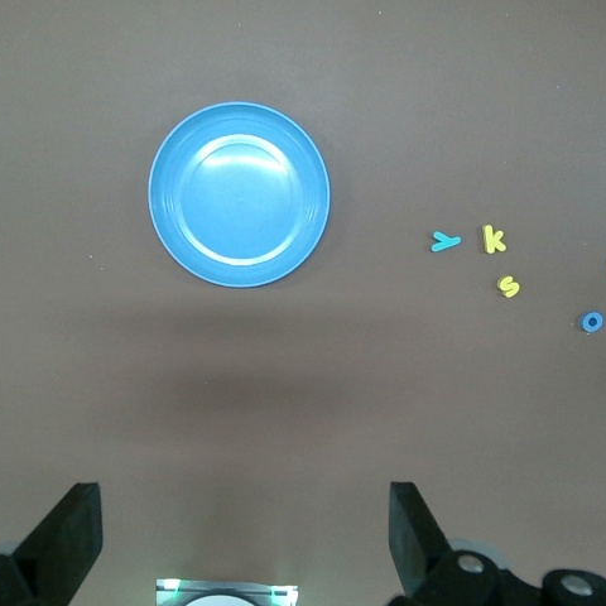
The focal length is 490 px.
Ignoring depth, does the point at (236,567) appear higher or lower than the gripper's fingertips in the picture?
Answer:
Lower
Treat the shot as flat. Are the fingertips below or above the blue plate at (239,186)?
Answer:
Below
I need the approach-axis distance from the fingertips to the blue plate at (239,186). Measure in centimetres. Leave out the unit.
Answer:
39.9
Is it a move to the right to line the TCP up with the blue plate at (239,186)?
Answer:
No
